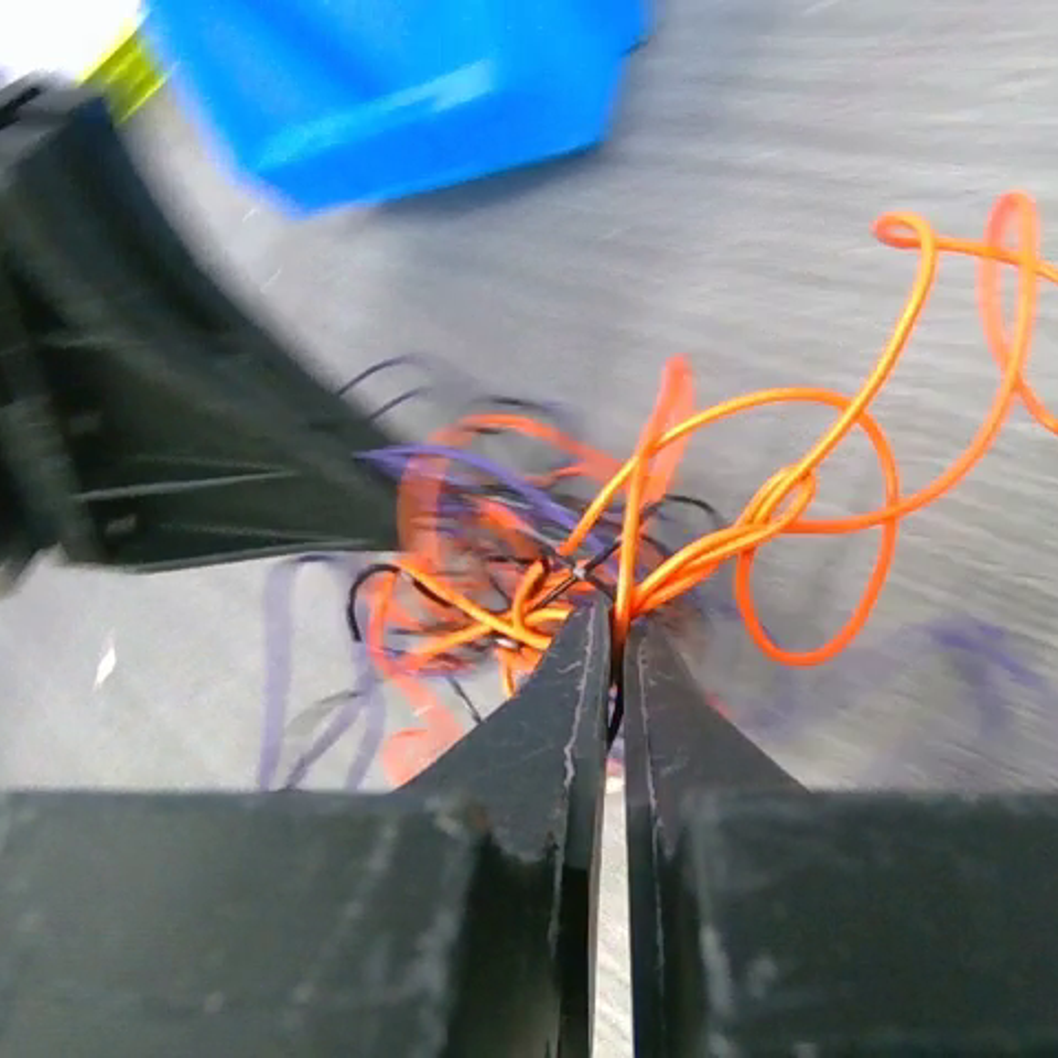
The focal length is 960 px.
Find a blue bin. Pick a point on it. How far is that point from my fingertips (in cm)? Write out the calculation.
Where the fingertips would meet: at (616, 640), depth ≈ 14.9 cm
Blue bin: at (289, 65), depth ≈ 37.9 cm
Forward = object depth - fingertip depth = 37.9 - 14.9 = 23.0 cm
Right of the fingertips ≈ -13.6 cm
Down from the fingertips ≈ -20.4 cm
Total distance = √(forward² + right² + down²) = √(23.0² + (-13.6)² + (-20.4)²) = 33.6 cm
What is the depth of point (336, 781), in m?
0.319
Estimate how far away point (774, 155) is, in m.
0.299
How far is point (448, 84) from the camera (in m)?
0.309
